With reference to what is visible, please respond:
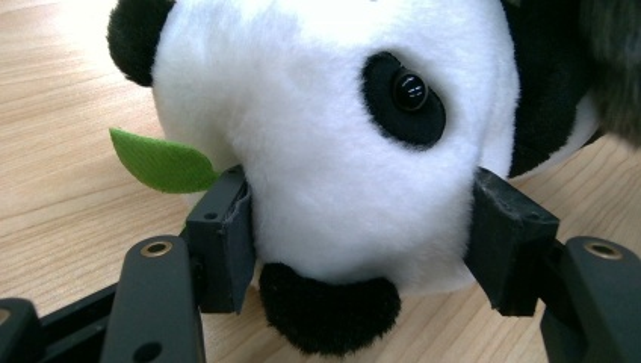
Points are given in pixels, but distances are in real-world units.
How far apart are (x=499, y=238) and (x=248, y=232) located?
0.198ft

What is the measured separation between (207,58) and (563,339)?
110 millimetres

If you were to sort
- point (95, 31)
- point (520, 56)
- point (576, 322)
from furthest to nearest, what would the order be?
point (95, 31) > point (520, 56) > point (576, 322)

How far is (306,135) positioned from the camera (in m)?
0.089

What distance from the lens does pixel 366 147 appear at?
0.089 m

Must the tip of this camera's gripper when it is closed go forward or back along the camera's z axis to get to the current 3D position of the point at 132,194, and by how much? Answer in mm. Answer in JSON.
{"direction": "forward", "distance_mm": 26}

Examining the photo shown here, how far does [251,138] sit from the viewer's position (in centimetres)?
9.7

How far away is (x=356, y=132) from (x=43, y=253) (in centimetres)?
12.1

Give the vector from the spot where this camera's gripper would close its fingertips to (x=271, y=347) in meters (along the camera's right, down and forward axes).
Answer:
(-0.028, 0.053, 0.007)

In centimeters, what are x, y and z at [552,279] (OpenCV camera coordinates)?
(4.7, 2.0, 6.7)

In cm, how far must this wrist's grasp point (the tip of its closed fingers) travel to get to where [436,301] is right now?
7.2

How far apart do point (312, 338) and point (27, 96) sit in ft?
0.564

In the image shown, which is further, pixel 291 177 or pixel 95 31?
pixel 95 31

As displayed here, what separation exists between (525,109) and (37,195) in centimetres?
18.5

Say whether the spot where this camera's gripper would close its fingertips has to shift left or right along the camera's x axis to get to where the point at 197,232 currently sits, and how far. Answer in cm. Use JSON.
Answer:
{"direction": "left", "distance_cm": 3.6}

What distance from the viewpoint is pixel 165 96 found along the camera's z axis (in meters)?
0.101

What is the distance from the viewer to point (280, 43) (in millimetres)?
87

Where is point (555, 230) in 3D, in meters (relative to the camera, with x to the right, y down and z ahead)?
(0.049, 0.010, 0.068)

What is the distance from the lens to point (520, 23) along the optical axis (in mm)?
101

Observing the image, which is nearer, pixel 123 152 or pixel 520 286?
pixel 520 286

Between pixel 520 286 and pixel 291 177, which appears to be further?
pixel 291 177

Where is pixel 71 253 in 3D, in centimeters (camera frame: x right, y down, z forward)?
(-9.3, 2.7, 12.1)

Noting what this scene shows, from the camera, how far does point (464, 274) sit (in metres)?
0.093

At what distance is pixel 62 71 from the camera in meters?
0.167

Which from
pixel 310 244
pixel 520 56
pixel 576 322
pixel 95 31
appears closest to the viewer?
pixel 576 322

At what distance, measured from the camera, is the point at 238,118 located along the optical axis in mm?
98

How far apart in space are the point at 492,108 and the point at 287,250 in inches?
2.86
